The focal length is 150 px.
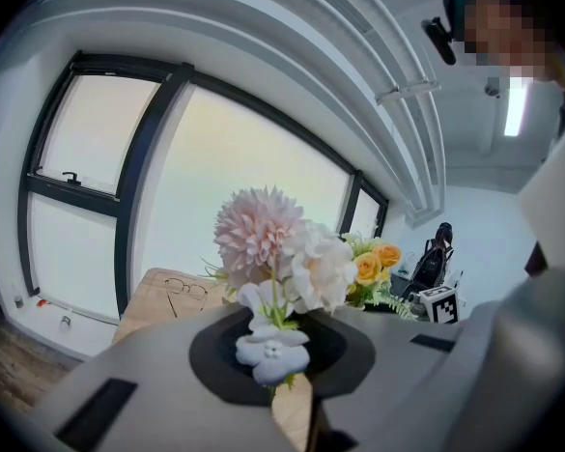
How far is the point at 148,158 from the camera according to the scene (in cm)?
54.8

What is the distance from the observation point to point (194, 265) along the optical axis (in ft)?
2.715

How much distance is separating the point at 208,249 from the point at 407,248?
9.475 feet

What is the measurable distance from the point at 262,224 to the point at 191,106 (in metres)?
1.039

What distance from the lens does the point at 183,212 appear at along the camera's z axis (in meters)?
0.743

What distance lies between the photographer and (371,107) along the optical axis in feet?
2.564

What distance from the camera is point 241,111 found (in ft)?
2.593

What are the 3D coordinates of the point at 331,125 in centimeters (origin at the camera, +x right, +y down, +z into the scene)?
(34.5, -69.1, 85.6)

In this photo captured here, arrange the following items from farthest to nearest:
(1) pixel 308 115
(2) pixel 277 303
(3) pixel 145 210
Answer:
(1) pixel 308 115 > (3) pixel 145 210 > (2) pixel 277 303

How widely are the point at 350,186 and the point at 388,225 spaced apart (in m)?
0.995

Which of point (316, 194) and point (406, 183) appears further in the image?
point (406, 183)

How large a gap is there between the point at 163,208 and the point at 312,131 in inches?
45.63

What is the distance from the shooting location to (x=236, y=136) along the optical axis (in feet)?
2.669

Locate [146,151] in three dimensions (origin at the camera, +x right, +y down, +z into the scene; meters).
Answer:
(-0.678, -0.375, 0.508)

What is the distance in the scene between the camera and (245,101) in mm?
742

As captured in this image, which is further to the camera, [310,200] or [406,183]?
[406,183]

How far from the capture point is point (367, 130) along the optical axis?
97.8cm
